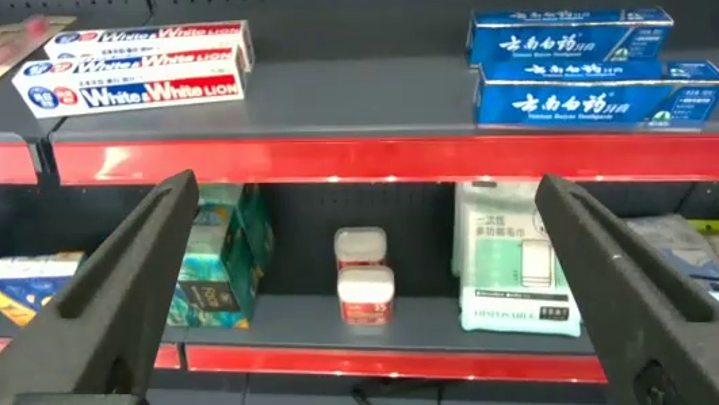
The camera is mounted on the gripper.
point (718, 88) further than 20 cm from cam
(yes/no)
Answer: yes
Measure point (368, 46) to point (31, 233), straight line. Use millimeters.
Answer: ~757 mm
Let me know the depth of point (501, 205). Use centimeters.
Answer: ~67.7 cm
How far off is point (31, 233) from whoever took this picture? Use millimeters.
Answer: ~822 mm
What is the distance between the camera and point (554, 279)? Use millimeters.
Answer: ~664 mm
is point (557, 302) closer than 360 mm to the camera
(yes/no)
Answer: no
